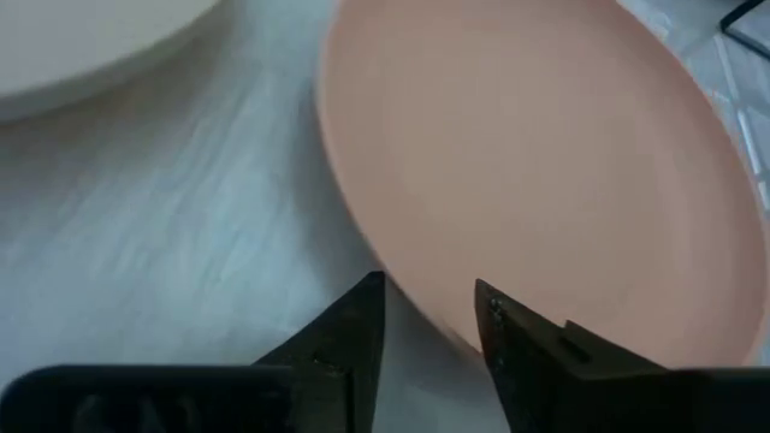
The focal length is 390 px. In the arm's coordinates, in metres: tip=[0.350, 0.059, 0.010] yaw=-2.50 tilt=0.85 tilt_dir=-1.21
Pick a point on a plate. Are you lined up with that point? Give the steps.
Plate: at (542, 173)
Spot straight below the gripper: (411, 293)
Error right in the image ≈ 0.064 m
Error up in the image ≈ 0.059 m
Image right, in the arm's axes = (cos(yaw), sin(yaw)) = (cos(-2.50), sin(-2.50)) = (-0.801, -0.598)
Image up, in the arm's axes = (-sin(yaw), cos(yaw)) = (0.598, -0.801)
Move = error right × image right + error up × image up = 0.064 × (-0.801, -0.598) + 0.059 × (0.598, -0.801) = (-0.016, -0.086) m
New position = tip + move = (0.350, 0.059) + (-0.016, -0.086) = (0.334, -0.027) m
Distance to move = √((-0.016)² + (-0.086)²) = 0.087 m
Lined up (within 0.02 m)? 0.087 ≥ 0.02, so no
